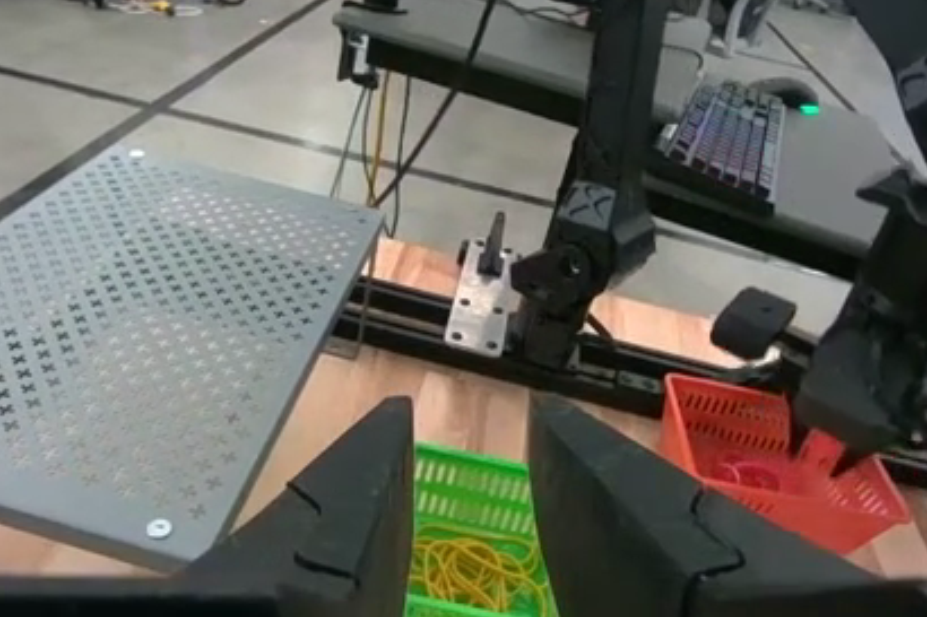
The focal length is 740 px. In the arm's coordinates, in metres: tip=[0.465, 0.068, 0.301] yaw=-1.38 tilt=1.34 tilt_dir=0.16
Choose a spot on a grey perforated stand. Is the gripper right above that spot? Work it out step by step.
Grey perforated stand: pixel (87, 342)
Where the gripper would land: below the picture
Error right in the picture ≈ -0.151 m
Error up in the picture ≈ 0.216 m
Picture right, in the arm's axes = (cos(yaw), sin(yaw)) = (cos(-1.38), sin(-1.38)) = (0.190, -0.982)
Picture up, in the arm's axes = (-sin(yaw), cos(yaw)) = (0.982, 0.190)
Move = error right * picture right + error up * picture up = -0.151 * (0.190, -0.982) + 0.216 * (0.982, 0.190) = (0.183, 0.189) m
New position = tip + move = (0.465, 0.068) + (0.183, 0.189) = (0.648, 0.257) m
Distance to move = sqrt(0.183^2 + 0.189^2) = 0.263 m
Lined up (within 0.02 m)? 0.263 >= 0.02, so no
